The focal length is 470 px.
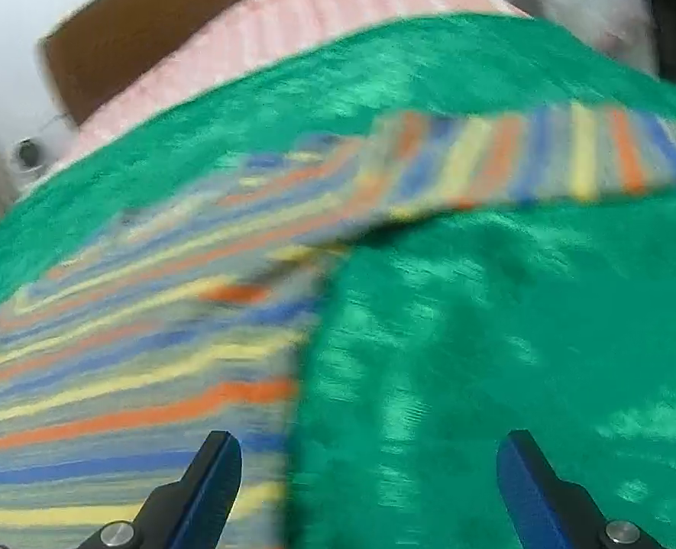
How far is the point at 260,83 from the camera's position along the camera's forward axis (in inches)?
34.49

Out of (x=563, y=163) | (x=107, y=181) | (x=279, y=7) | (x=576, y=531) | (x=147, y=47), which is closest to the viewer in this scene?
(x=576, y=531)

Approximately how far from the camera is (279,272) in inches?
10.45

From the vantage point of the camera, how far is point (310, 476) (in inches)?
6.63

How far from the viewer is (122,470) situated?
18.9 cm

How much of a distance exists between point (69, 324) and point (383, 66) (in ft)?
1.610

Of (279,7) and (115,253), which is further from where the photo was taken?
(279,7)

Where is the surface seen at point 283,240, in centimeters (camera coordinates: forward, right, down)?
(29.6, -3.5, -2.1)

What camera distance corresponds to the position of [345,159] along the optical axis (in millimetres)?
369

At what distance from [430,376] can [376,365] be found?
0.98 inches

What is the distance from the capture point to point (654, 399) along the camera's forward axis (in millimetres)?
132

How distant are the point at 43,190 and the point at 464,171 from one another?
125.2 cm

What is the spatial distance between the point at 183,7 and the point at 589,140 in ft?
6.303

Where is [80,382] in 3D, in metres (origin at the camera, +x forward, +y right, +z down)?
(0.260, -0.164, 0.065)

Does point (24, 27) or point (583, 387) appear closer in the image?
point (583, 387)

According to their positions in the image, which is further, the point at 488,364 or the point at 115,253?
the point at 115,253

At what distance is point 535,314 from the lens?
18.6 centimetres

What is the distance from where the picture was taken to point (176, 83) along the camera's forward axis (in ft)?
5.075

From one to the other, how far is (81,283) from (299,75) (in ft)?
1.807

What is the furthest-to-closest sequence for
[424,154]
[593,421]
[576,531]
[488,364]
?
1. [424,154]
2. [488,364]
3. [593,421]
4. [576,531]

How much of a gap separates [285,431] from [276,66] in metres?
0.980

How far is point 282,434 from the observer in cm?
18.4

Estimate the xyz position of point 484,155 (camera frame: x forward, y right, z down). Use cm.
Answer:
(27.9, 9.1, -7.6)
